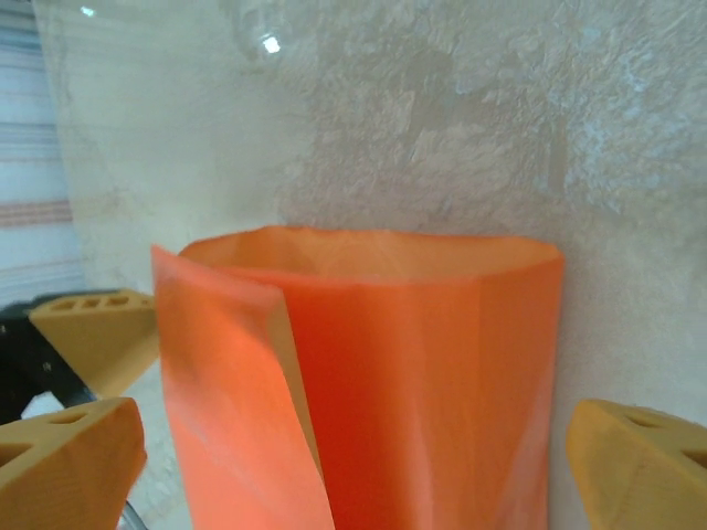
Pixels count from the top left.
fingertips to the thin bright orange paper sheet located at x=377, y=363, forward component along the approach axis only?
1 centimeter.

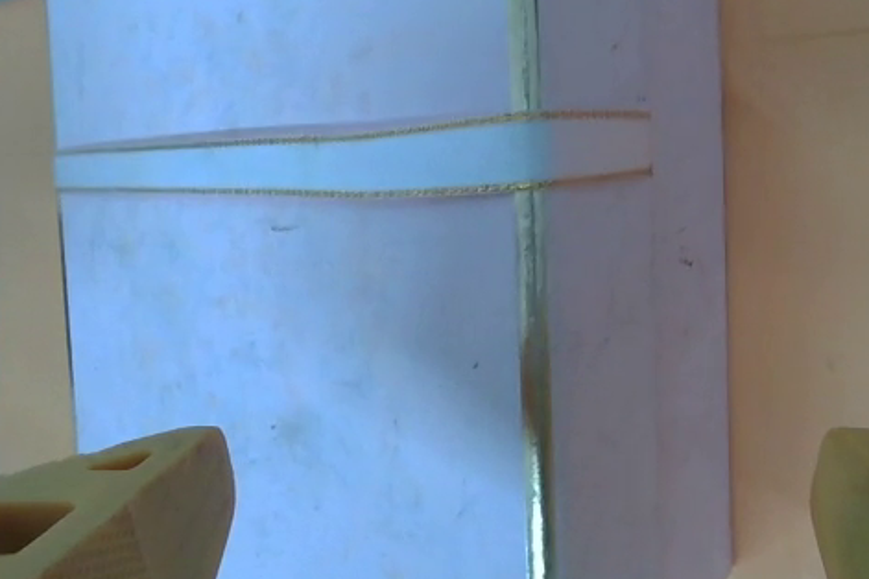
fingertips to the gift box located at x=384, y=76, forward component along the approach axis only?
4 centimeters.

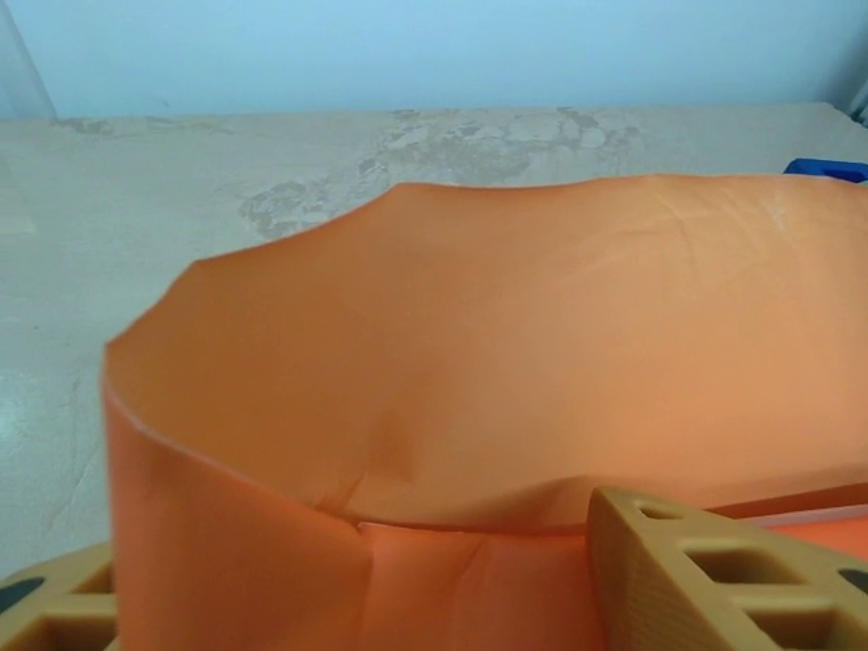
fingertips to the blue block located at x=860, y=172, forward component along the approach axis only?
31 centimeters.

